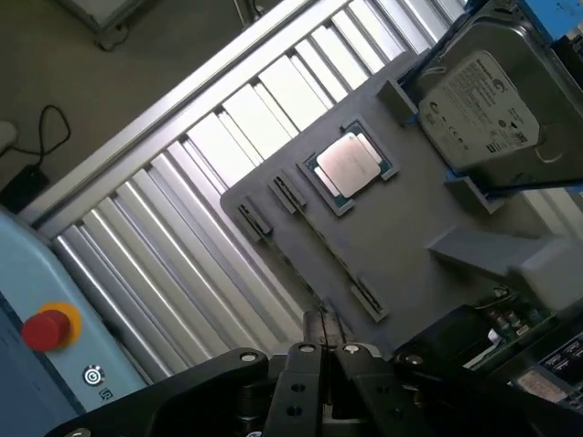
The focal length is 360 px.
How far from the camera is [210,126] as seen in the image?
0.316 metres

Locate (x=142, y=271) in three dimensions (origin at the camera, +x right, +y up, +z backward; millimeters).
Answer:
(-134, -48, -322)

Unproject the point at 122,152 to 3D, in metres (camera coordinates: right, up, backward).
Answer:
(-0.151, 0.059, -0.319)

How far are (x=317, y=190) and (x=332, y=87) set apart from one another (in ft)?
0.299

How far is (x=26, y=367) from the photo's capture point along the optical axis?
0.287 metres

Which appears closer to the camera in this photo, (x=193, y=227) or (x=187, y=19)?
(x=193, y=227)

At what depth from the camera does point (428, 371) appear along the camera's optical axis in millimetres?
98

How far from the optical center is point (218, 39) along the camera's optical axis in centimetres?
118.4

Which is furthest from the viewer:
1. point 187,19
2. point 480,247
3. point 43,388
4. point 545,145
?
point 187,19

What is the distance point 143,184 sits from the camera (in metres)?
0.320

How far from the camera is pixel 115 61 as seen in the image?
1206mm

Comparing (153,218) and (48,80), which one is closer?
(153,218)

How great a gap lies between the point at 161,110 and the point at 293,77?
0.118m

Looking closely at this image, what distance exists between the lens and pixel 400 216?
304 millimetres

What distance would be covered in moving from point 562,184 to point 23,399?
16.35 inches

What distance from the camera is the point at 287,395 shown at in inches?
3.24

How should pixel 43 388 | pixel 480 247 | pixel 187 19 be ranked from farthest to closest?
pixel 187 19, pixel 43 388, pixel 480 247

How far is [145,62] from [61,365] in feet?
3.805

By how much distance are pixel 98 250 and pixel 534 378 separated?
385 mm

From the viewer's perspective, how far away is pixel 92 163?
0.316m

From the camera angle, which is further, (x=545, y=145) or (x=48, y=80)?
(x=48, y=80)

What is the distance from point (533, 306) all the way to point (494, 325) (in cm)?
2.7

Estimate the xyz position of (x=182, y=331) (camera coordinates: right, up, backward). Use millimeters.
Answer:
(-98, -102, -322)
